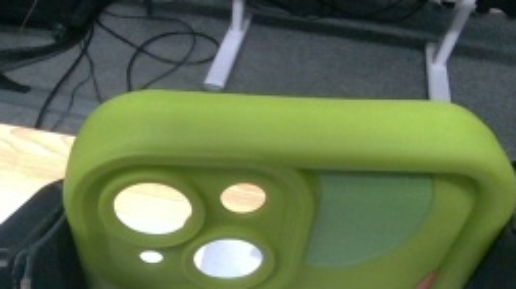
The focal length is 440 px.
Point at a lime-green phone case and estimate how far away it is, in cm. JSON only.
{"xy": [286, 220], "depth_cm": 7.4}
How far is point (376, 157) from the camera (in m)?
0.066
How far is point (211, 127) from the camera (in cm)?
6.7
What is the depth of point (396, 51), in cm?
168.5
